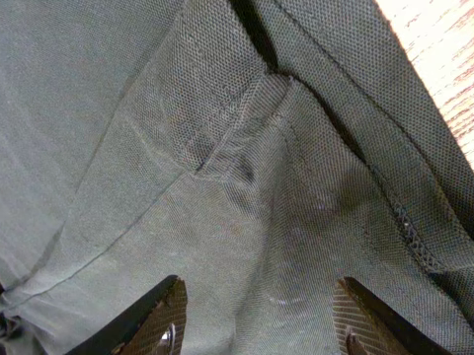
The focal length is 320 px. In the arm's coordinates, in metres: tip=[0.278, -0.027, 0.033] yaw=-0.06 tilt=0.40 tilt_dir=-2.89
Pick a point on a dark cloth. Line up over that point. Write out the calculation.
Dark cloth: at (200, 139)
Going straight down, the gripper lands at: (297, 214)
Error right in the image ≈ -0.040 m
Error up in the image ≈ 0.026 m
Image right, in the arm's axes = (cos(yaw), sin(yaw)) = (cos(-0.06), sin(-0.06)) = (0.998, -0.060)
Image up, in the arm's axes = (-sin(yaw), cos(yaw)) = (0.060, 0.998)
Move = error right × image right + error up × image up = -0.040 × (0.998, -0.060) + 0.026 × (0.060, 0.998) = (-0.038, 0.028) m
New position = tip + move = (0.278, -0.027) + (-0.038, 0.028) = (0.240, 0.001) m
Distance to move = √((-0.038)² + 0.028²) = 0.047 m
Lined up before the move (within 0.02 m)? 0.047 ≥ 0.02, so no
